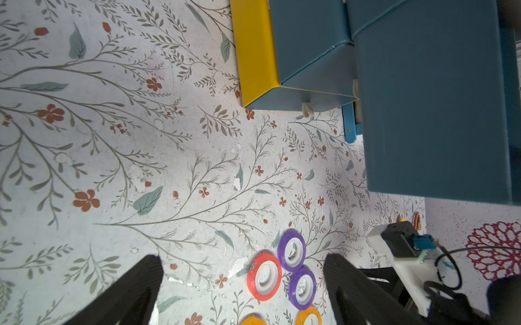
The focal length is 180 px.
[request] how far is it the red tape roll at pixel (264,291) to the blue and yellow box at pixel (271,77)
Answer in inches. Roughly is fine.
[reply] Straight line: 10 inches.
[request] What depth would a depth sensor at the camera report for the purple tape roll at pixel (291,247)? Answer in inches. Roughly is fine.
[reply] 11 inches from the camera.
